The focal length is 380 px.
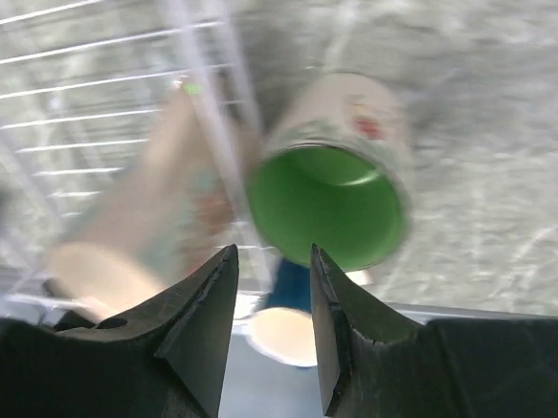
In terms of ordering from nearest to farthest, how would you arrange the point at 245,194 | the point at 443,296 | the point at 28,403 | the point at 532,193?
the point at 28,403 → the point at 245,194 → the point at 532,193 → the point at 443,296

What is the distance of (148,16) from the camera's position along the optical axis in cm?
29.6

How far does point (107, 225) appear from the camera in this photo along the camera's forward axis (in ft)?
0.64

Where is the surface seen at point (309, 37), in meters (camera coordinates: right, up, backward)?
(0.022, 0.126, -0.274)

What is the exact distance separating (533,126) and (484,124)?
3.3 cm

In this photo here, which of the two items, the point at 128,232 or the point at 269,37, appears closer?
the point at 128,232

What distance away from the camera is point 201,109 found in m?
0.23

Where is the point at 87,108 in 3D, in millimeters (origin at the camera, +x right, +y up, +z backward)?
(-188, 99, -371)

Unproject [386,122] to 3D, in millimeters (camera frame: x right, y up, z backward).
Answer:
(68, 55, -237)

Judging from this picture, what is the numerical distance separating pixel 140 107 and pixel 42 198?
0.754 feet

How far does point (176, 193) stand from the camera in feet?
0.71

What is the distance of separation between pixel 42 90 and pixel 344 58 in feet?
0.97

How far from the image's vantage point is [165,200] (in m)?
0.21

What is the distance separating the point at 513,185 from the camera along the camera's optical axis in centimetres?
30.3

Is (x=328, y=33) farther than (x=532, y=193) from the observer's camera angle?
No

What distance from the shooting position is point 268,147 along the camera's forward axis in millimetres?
224

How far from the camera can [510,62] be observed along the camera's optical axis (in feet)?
0.82

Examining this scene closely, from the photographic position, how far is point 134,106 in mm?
354

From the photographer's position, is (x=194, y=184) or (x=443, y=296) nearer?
(x=194, y=184)

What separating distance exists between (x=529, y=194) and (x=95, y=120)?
40.5 centimetres

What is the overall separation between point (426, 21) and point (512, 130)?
105 mm

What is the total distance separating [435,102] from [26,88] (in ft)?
1.26

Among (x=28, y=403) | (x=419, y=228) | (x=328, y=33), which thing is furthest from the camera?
(x=419, y=228)
